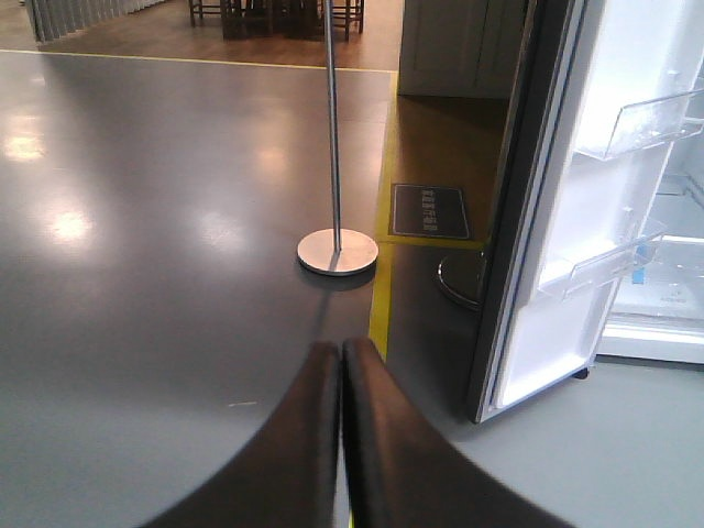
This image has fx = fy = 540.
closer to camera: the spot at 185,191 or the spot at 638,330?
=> The spot at 638,330
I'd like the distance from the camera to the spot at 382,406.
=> 0.09 m
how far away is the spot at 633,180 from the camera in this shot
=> 1.03 m
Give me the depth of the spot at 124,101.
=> 3.25 m
